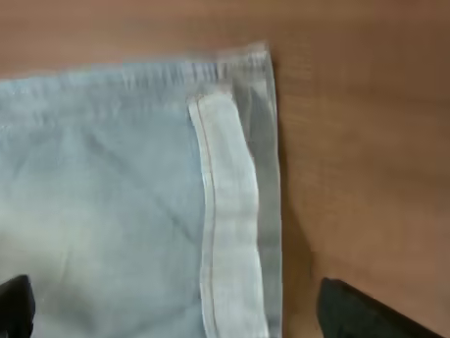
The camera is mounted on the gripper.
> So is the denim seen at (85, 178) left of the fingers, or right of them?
Left
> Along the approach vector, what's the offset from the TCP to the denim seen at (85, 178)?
0.168 metres
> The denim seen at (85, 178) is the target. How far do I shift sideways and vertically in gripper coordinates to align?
0.081 metres left / 0.041 metres down
